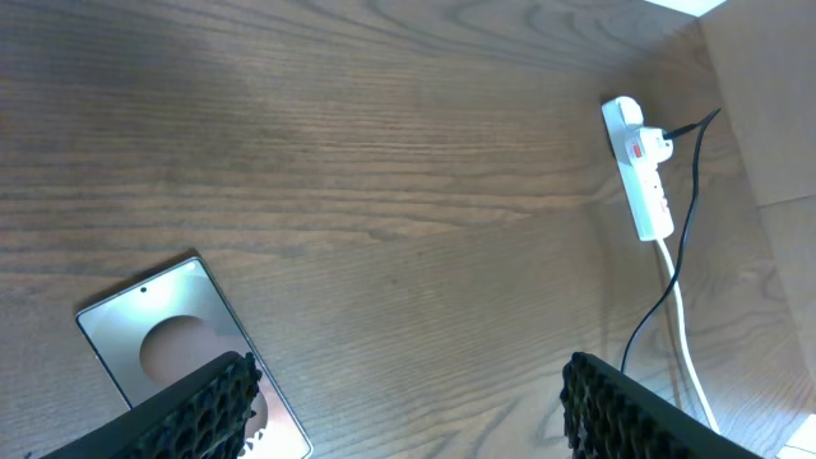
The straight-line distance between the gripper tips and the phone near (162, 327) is 0.245 meters.
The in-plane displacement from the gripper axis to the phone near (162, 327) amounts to 0.165 meters to the left and 0.106 meters down.
